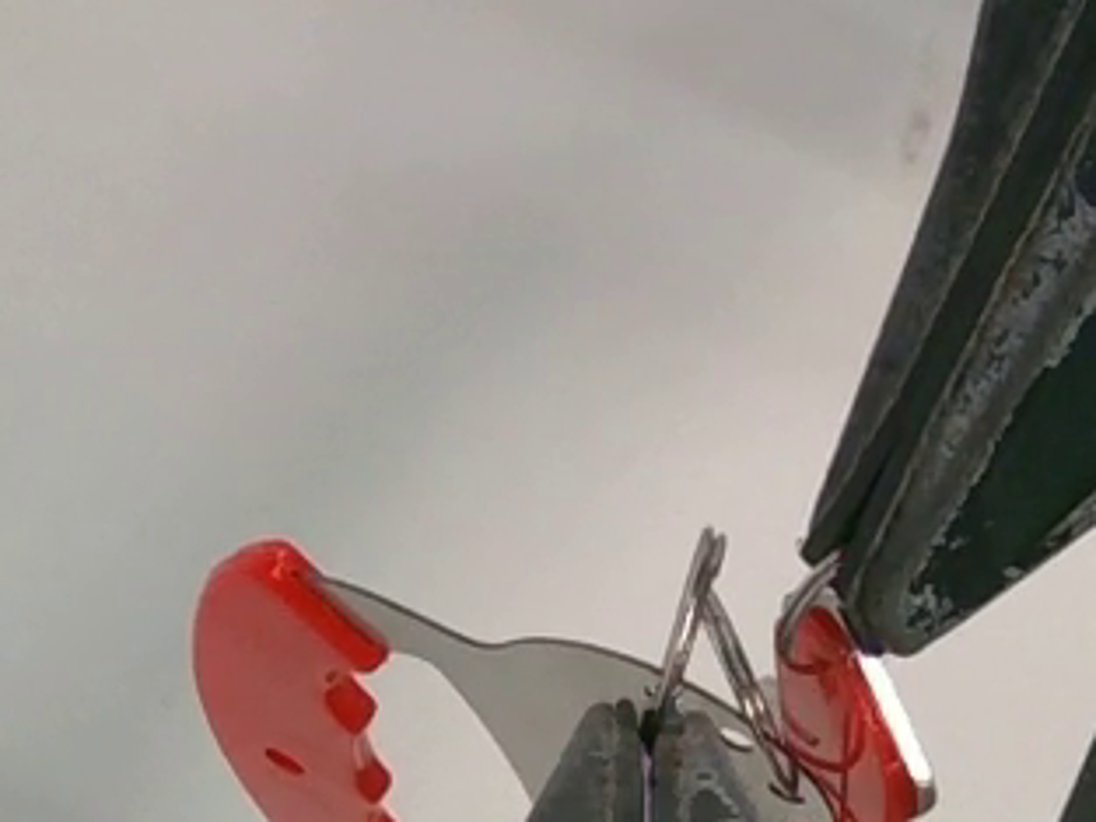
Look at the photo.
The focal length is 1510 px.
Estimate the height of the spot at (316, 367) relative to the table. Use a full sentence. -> Relative to the table, the height of the spot at (316, 367) is 0.0 cm.
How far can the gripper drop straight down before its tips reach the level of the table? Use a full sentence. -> The fingertips are 24.9 cm off the table.
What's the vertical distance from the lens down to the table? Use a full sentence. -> The lens's height over the table is 38.6 cm.
